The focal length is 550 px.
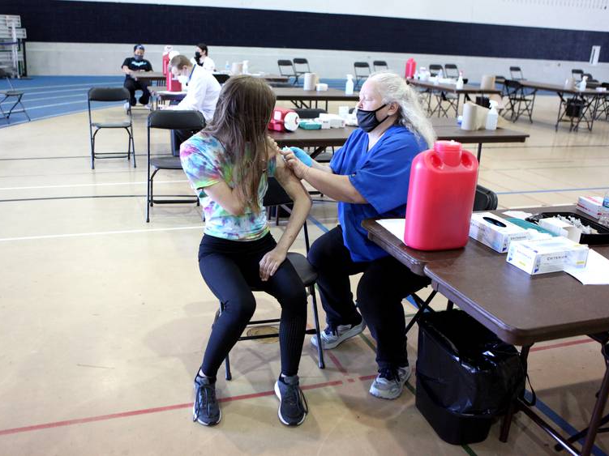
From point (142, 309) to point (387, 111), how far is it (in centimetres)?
186

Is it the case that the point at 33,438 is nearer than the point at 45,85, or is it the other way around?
the point at 33,438

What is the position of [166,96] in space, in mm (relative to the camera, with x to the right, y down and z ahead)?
(-1804, -1719, 7148)

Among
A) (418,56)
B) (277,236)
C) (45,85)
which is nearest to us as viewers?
(277,236)

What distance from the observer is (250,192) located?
242cm

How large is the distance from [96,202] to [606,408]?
14.6 feet

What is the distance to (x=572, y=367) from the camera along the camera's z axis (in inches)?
114

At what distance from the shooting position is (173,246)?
4.28 metres

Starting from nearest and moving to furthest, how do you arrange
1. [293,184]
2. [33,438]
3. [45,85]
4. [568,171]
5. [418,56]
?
[33,438]
[293,184]
[568,171]
[45,85]
[418,56]

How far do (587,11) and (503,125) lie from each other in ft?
37.5

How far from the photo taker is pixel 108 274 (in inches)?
146

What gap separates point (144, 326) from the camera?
310cm

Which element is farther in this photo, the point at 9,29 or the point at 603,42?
the point at 603,42

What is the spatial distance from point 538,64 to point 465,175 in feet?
65.4

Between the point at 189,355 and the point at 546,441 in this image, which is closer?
the point at 546,441

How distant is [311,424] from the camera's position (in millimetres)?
2371

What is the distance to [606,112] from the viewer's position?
13079mm

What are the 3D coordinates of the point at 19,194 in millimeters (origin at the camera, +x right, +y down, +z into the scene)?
(-2785, -325, 5341)

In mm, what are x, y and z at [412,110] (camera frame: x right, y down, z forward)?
(500, -545, 2536)

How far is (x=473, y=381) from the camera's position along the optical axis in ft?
6.87

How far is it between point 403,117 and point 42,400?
6.84ft

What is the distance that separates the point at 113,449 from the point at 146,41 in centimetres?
1472

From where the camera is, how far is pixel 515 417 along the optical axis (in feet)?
8.07
